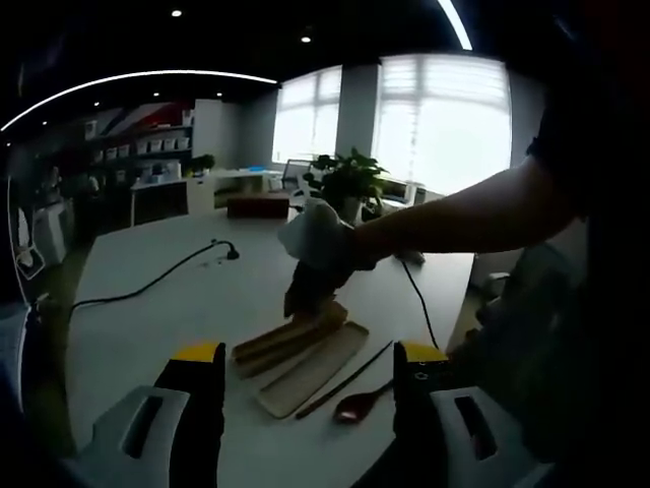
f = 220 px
1. the case at (305, 361) further than 20 cm from cam
Write 1 for yes and 0 for no.
1
2. The case at (305, 361) from pixel (362, 120), distance?
324.3 cm.
3. The potted plant at (350, 178) is how far from the camera?
100.6 cm.
